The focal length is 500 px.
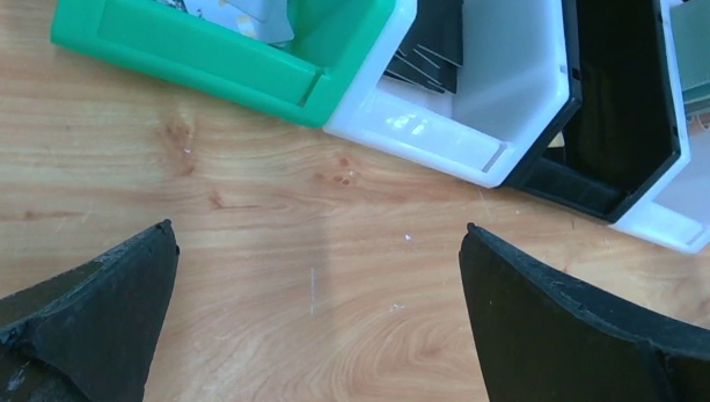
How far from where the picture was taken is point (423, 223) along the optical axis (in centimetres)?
30.5

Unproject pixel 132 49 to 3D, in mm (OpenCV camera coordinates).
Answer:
(-87, -60, 188)

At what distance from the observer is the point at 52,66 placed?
200 millimetres

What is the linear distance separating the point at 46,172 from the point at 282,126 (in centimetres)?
11.2

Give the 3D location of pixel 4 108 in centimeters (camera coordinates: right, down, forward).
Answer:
(-14.0, -3.7, 18.8)

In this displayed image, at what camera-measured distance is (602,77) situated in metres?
0.388

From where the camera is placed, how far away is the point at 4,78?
18.9cm

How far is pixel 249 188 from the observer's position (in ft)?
0.799

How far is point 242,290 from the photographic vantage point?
0.232 meters

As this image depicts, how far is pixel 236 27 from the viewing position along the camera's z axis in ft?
0.788

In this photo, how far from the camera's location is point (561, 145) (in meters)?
0.400

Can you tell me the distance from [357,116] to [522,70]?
0.115 metres

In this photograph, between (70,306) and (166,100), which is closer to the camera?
(70,306)

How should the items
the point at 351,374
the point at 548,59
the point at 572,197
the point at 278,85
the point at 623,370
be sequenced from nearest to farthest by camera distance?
the point at 623,370
the point at 278,85
the point at 351,374
the point at 548,59
the point at 572,197

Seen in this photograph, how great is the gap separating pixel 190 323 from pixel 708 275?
506 millimetres

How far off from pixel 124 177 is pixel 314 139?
10.1 cm

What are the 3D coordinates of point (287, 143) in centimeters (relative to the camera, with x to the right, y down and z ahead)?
(-3.6, -3.1, 26.0)

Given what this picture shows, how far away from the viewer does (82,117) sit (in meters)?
0.204

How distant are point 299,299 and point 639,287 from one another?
0.322 m

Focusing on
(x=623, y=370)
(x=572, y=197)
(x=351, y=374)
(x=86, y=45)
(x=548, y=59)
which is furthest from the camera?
(x=572, y=197)

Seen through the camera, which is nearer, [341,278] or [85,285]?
[85,285]

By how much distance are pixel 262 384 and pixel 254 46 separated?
15.0cm

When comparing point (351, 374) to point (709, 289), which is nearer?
point (351, 374)
